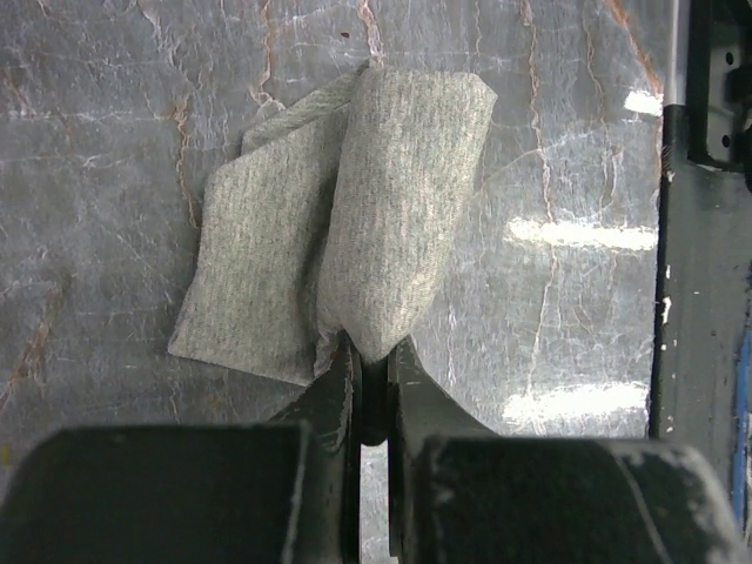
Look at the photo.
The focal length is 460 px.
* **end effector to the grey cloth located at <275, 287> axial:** 11 millimeters
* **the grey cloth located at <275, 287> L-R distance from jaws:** 32 millimeters to the left
